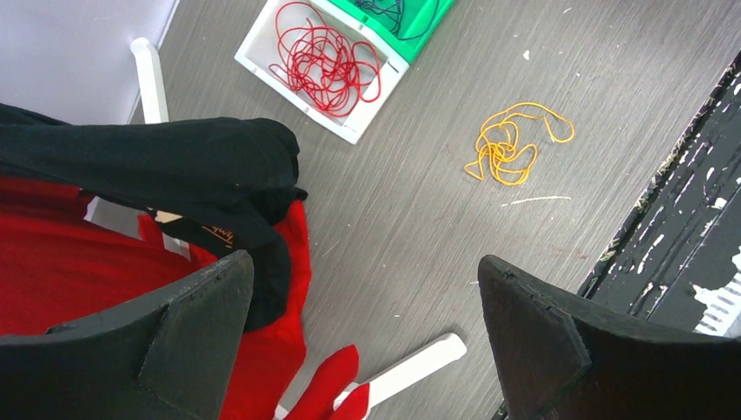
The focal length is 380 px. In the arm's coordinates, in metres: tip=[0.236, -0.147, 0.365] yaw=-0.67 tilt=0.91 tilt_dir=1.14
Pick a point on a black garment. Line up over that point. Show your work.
Black garment: at (204, 170)
Where the gripper would land: (447, 227)
Offset right in the image ~ -0.128 m
Offset up in the image ~ 0.046 m
Image right, in the arm's axes = (cos(yaw), sin(yaw)) = (cos(-0.67), sin(-0.67)) = (0.784, -0.621)
Image up, in the arm's axes = (-sin(yaw), cos(yaw)) = (0.621, 0.784)
Move = offset right * image right + offset up * image up = -0.128 * (0.784, -0.621) + 0.046 * (0.621, 0.784) = (-0.072, 0.116) m
New position = tip + move = (0.236, -0.147) + (-0.072, 0.116) = (0.164, -0.031) m
Distance to move = sqrt((-0.072)**2 + 0.116**2) = 0.137 m
Lined up to begin with (within 0.02 m)? 0.137 >= 0.02, so no
